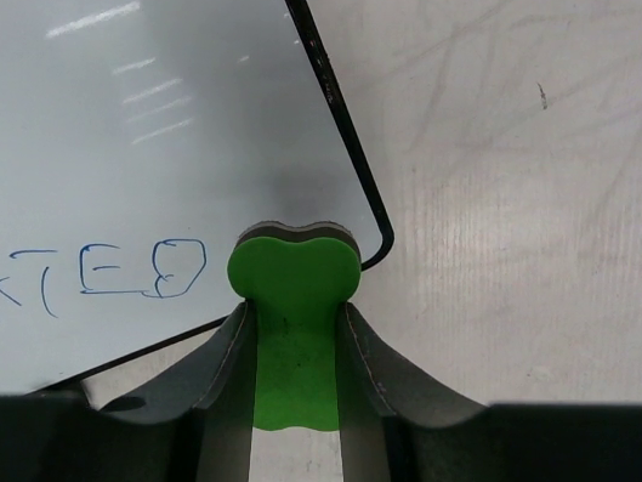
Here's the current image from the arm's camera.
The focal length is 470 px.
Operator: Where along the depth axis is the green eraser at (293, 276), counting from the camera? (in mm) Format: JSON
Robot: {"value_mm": 140}
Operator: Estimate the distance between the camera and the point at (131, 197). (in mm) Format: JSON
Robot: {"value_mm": 186}
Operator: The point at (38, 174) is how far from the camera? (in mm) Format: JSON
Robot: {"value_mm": 169}
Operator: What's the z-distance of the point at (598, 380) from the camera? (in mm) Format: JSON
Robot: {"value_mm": 256}
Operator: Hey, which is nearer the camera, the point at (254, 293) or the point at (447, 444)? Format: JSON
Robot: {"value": "point at (447, 444)"}
